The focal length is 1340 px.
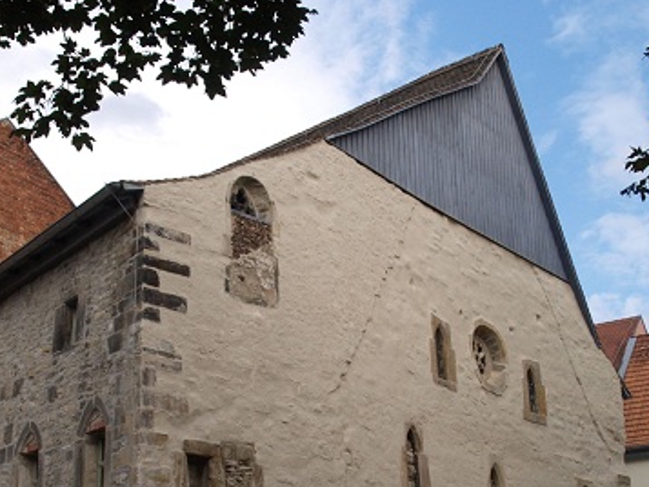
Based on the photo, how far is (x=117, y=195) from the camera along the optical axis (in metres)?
17.9

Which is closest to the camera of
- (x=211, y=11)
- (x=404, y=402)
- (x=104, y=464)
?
(x=211, y=11)

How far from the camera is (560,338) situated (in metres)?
25.6

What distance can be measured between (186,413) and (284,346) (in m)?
2.20

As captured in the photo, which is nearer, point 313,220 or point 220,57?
point 220,57

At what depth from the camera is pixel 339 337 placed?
19898 mm

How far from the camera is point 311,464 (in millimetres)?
18496

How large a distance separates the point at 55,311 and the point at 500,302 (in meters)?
8.50

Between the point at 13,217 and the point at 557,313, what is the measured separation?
1115 centimetres

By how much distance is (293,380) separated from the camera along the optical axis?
18.7 meters

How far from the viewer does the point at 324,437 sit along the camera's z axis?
61.9ft

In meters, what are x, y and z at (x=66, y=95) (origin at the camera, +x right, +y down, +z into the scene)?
(-1.98, -1.14, 10.46)

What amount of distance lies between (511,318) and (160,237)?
871cm

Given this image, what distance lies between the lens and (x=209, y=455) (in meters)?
17.2

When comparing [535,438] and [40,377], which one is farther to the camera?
[535,438]

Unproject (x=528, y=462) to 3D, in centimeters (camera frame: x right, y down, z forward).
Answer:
(359, 386, 2333)

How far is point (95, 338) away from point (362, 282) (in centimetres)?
466

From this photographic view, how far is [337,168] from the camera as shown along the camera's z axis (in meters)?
21.1

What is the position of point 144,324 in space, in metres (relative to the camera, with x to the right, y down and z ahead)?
(-2.28, 1.03, 17.10)

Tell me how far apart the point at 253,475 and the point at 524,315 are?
866 cm

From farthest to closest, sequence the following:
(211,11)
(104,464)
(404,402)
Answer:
(404,402) > (104,464) > (211,11)

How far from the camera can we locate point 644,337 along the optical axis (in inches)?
1425

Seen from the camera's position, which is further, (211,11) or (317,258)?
(317,258)
